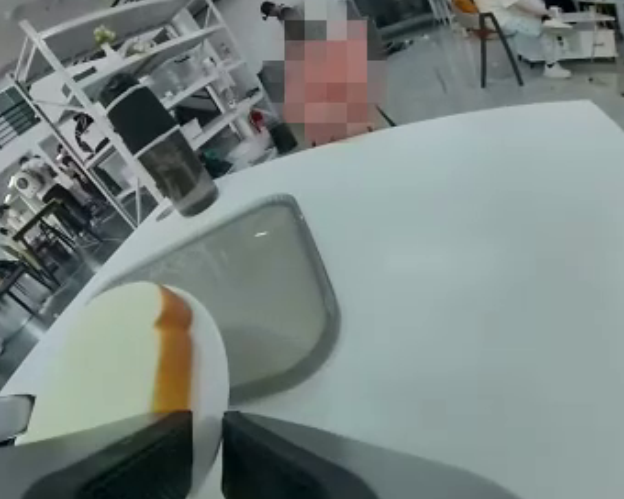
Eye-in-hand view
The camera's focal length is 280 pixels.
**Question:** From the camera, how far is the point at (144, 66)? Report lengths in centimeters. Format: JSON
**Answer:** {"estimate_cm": 188.4}

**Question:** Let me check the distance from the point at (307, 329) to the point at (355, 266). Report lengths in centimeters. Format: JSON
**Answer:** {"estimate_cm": 6.8}

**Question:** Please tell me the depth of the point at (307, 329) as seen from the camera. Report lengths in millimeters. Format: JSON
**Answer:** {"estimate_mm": 192}

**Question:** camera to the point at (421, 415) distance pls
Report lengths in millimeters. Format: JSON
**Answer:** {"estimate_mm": 135}

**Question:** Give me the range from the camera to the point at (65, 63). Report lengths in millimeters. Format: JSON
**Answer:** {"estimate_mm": 1445}

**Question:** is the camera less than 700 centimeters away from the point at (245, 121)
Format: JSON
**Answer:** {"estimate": true}

